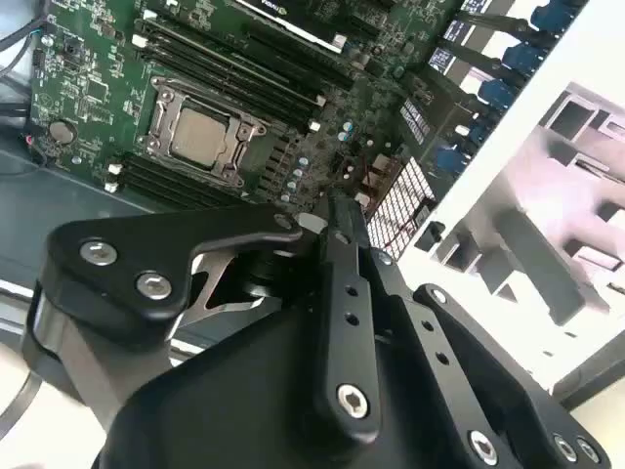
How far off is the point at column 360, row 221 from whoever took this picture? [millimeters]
151

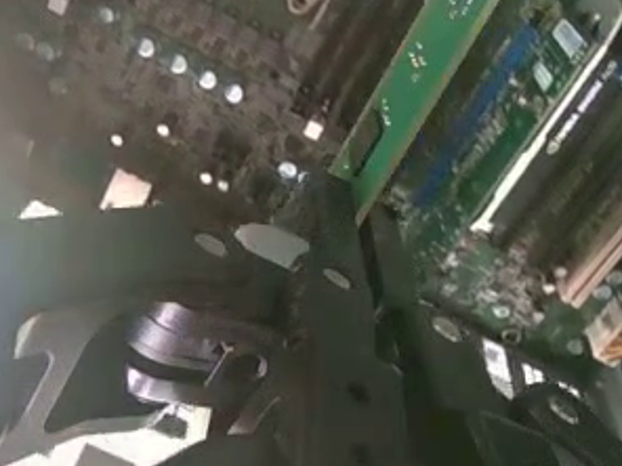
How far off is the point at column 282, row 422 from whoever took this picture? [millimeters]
94

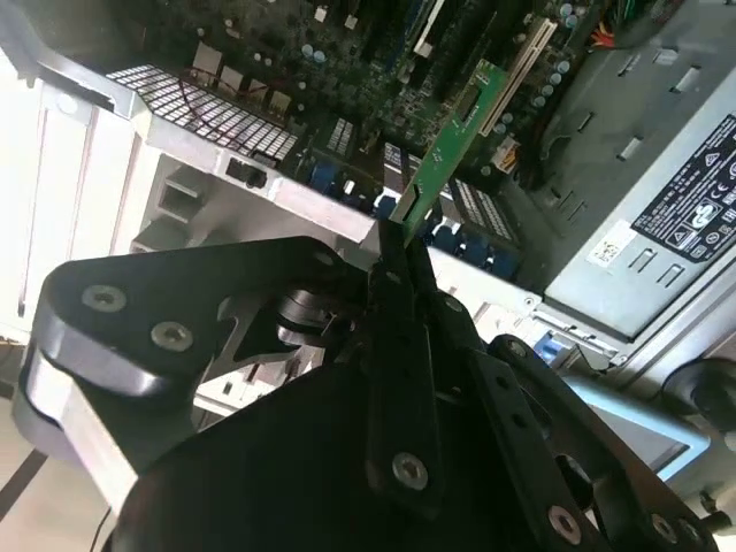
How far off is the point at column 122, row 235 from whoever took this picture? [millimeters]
439

